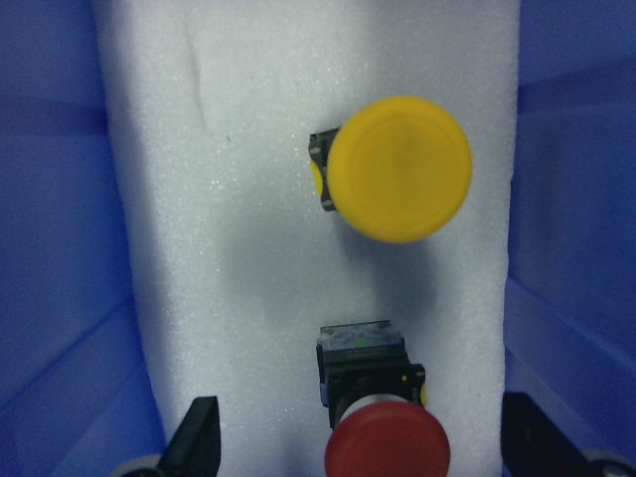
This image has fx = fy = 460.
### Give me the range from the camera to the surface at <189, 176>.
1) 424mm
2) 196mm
2) 196mm

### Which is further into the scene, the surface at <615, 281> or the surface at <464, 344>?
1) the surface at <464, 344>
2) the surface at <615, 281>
1) the surface at <464, 344>

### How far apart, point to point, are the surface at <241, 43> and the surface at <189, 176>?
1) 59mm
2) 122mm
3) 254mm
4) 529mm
1) 59mm

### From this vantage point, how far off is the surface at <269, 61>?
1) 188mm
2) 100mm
1) 188mm

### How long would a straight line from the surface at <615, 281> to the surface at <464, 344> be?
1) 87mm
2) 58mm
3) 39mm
1) 87mm

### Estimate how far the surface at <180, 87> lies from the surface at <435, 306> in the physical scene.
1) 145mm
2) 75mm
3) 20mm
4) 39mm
1) 145mm

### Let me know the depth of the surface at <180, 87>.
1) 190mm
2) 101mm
1) 190mm

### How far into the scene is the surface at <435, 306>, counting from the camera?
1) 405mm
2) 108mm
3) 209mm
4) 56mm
3) 209mm

